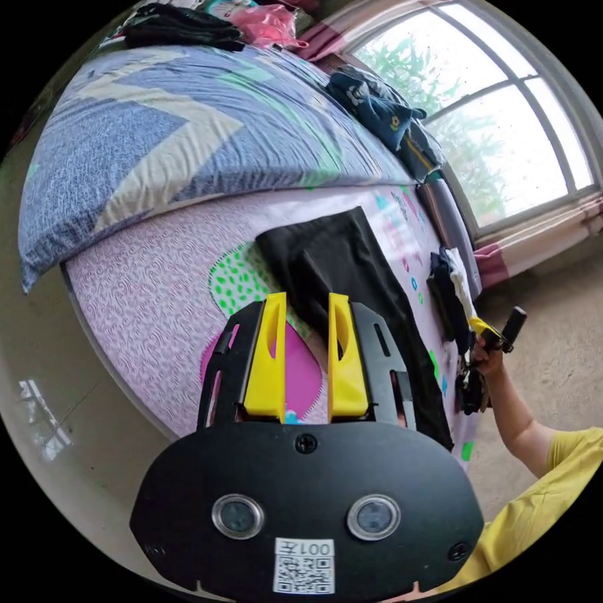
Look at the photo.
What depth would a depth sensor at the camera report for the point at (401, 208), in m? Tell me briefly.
Depth: 0.642 m.
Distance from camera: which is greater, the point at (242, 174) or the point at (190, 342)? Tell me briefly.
The point at (242, 174) is deeper.
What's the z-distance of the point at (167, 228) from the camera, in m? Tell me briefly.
It's about 0.171 m away.
